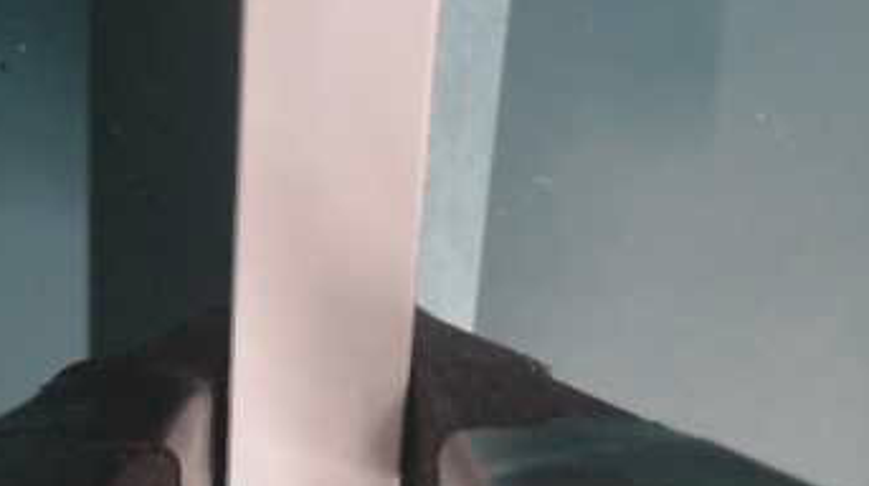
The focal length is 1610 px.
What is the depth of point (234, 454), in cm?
13.6
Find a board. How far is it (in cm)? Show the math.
Pixel: (345, 49)
Edge pixels: (236, 238), (419, 245)
Size in the image = sqrt((419 - 236)**2 + (245 - 238)**2) = 183 px
True size ~ 1.5 cm
Distance = focal length * true size / size in the image = 1610 * 1.5 / 183 = 13.2 cm
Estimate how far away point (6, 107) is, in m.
0.172
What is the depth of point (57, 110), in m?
0.172
